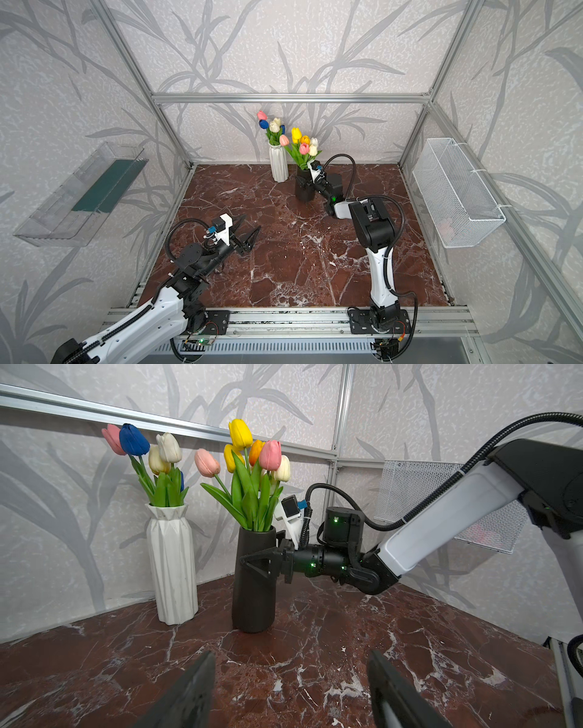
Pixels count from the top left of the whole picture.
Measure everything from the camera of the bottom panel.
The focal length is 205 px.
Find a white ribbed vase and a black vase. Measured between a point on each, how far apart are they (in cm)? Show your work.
White ribbed vase: pixel (172, 565), depth ≈ 40.3 cm
Black vase: pixel (252, 603), depth ≈ 42.2 cm
Gap across the image ≈ 17.3 cm
Depth gap = 42.2 − 40.3 = 1.9 cm
Straight-line distance = √(gap across the image² + depth gap²) = √(17.3² + 1.9²) = 17.4 cm
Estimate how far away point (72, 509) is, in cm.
41.4
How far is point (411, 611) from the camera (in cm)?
57.0
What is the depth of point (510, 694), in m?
0.368
